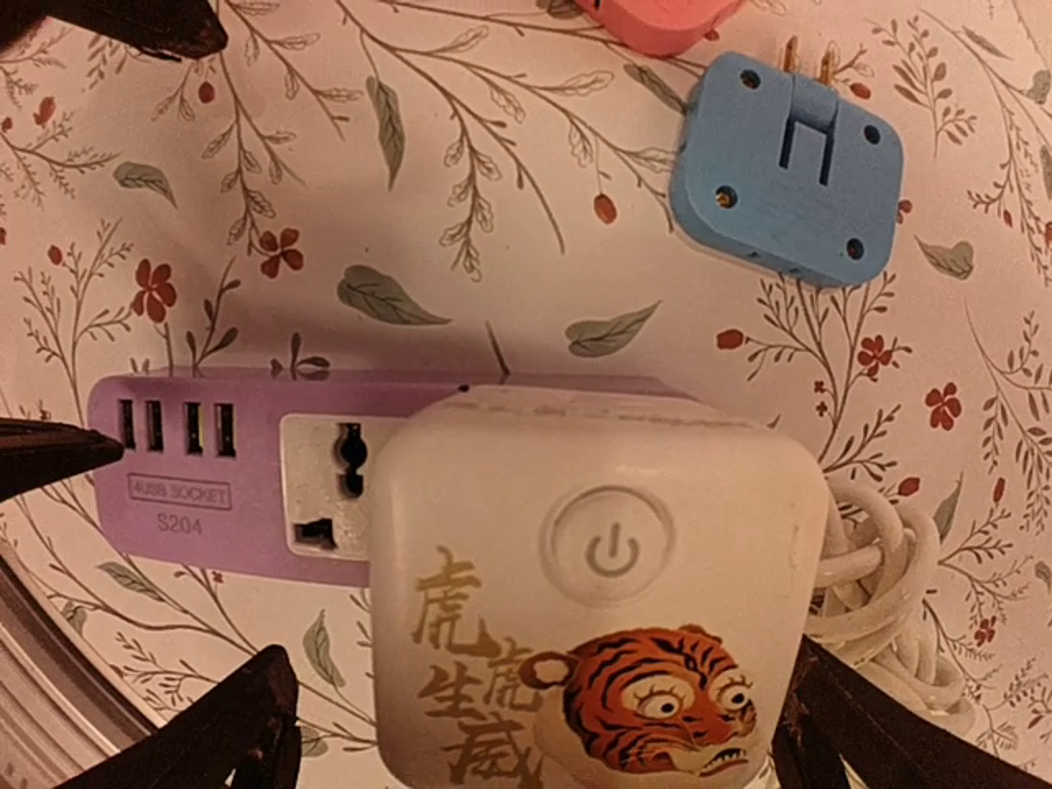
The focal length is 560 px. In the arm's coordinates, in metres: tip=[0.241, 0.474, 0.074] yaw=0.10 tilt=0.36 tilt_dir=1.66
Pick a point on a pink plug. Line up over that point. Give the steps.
Pink plug: at (659, 28)
Going straight down, the gripper lands at: (535, 680)
Error right in the image ≈ 0.037 m
Error up in the image ≈ 0.146 m
Image right, in the arm's axes = (cos(yaw), sin(yaw)) = (cos(0.10), sin(0.10)) = (0.995, 0.100)
Image up, in the arm's axes = (-sin(yaw), cos(yaw)) = (-0.100, 0.995)
Move = error right × image right + error up × image up = 0.037 × (0.995, 0.100) + 0.146 × (-0.100, 0.995) = (0.022, 0.149) m
Target = tip + move = (0.241, 0.474) + (0.022, 0.149) = (0.263, 0.623) m
Length of the move = √(0.022² + 0.149²) = 0.151 m
Lined up before moving (within 0.02 m)? 0.151 ≥ 0.02, so no
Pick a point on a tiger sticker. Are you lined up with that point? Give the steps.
Tiger sticker: at (651, 707)
Going straight down, the gripper lands at: (535, 680)
Error right in the image ≈ 0.015 m
Error up in the image ≈ 0.016 m (measured in the arm's xy plane; from this camera angle, the point appears below the landing spot)
Image right, in the arm's axes = (cos(yaw), sin(yaw)) = (cos(0.10), sin(0.10)) = (0.995, 0.100)
Image up, in the arm's axes = (-sin(yaw), cos(yaw)) = (-0.100, 0.995)
Move = error right × image right + error up × image up = 0.015 × (0.995, 0.100) + 0.016 × (-0.100, 0.995) = (0.013, 0.017) m
Target = tip + move = (0.241, 0.474) + (0.013, 0.017) = (0.254, 0.491) m
Length of the move = √(0.013² + 0.017²) = 0.021 m
Lined up (within 0.02 m)? 0.021 ≥ 0.02, so no
